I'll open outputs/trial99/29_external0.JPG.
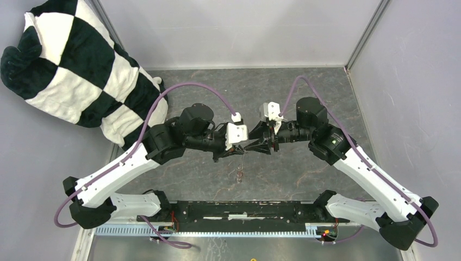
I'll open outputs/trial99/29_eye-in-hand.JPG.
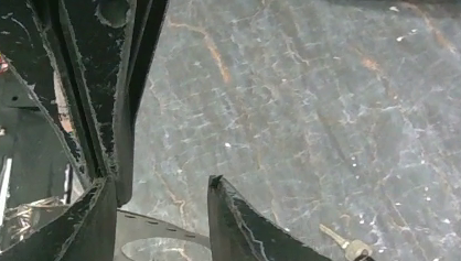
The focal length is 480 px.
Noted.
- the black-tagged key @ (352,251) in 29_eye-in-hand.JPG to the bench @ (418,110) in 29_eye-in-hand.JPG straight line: 7.3 inches
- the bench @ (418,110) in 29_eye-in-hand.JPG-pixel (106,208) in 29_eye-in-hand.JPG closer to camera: Pixel (106,208) in 29_eye-in-hand.JPG
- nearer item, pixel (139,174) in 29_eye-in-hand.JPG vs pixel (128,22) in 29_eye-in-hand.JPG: Pixel (128,22) in 29_eye-in-hand.JPG
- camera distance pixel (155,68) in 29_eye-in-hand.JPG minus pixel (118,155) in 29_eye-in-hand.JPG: 15.5 inches
